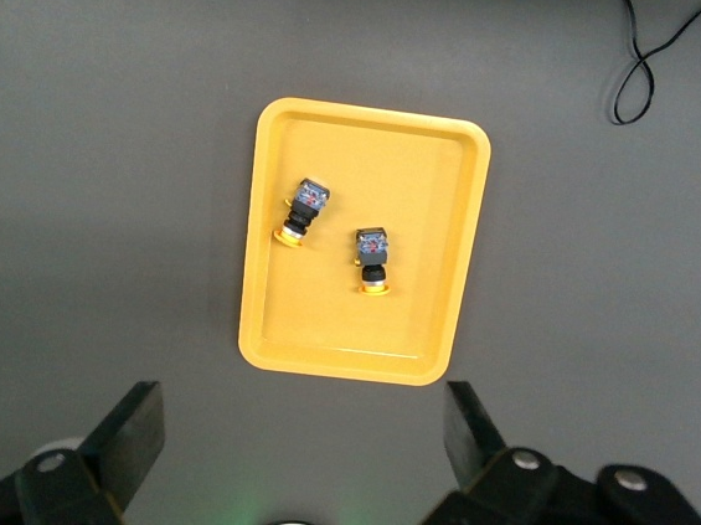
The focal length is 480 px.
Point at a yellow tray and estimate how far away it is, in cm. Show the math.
Location: (403, 174)
Endpoints: (344, 376), (377, 110)
Span in pixels = √((377 − 344)² + (376 − 110)²) = 268 px
Physical span ≈ 33.1 cm
Depth = focal length × physical span / span in pixels = 480 × 33.1 / 268 = 59.3 cm
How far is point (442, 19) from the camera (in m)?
0.538
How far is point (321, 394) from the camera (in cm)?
64.7
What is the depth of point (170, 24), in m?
0.539
